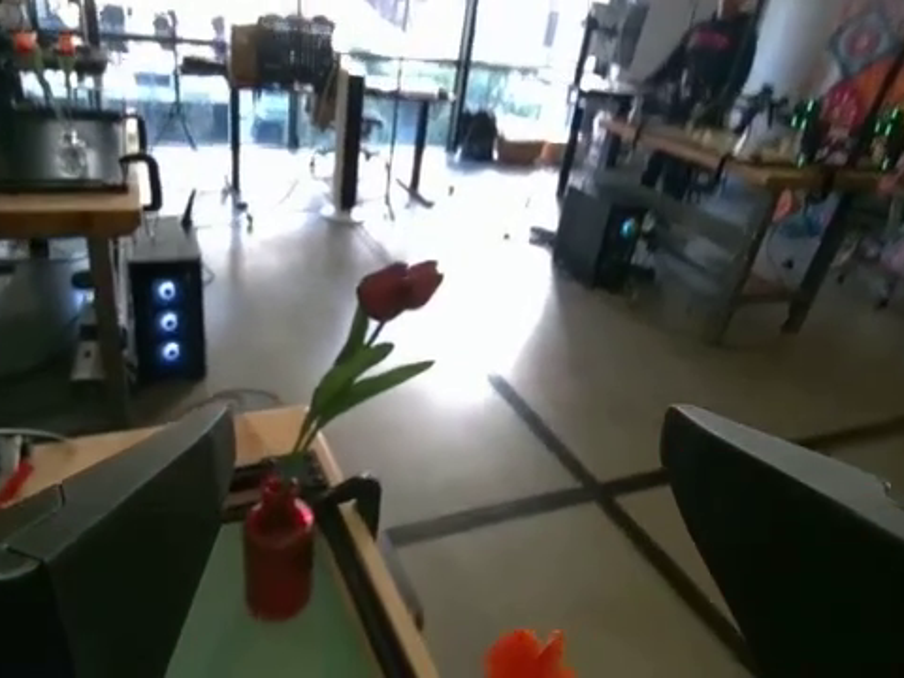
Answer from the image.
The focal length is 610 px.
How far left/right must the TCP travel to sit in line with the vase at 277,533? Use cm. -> 11.4 to the left
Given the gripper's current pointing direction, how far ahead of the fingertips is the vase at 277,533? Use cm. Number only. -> 31.0
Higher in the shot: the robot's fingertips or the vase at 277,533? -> the robot's fingertips
